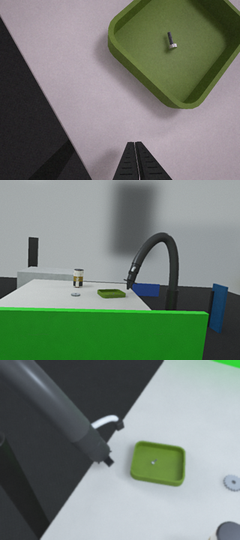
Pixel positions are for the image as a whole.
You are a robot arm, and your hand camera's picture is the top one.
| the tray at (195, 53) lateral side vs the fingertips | Right. |
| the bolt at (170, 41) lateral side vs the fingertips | Right. |
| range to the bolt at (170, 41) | 136 millimeters. |
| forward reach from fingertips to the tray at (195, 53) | 71 millimeters. |
